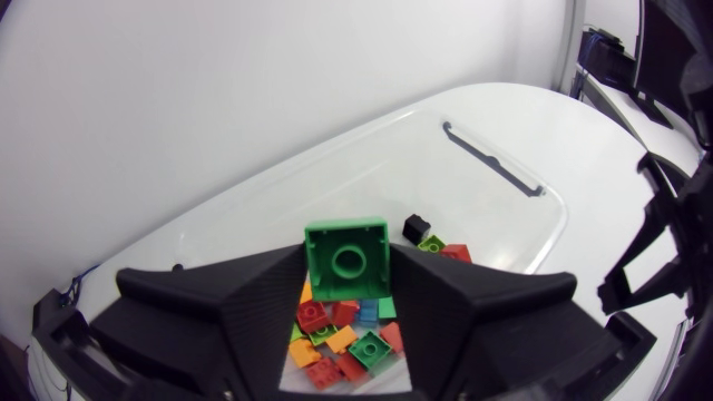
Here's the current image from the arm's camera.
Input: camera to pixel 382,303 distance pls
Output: 10.0 inches
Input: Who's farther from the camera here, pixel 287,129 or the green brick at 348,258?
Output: Pixel 287,129
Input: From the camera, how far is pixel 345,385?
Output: 8.4 inches
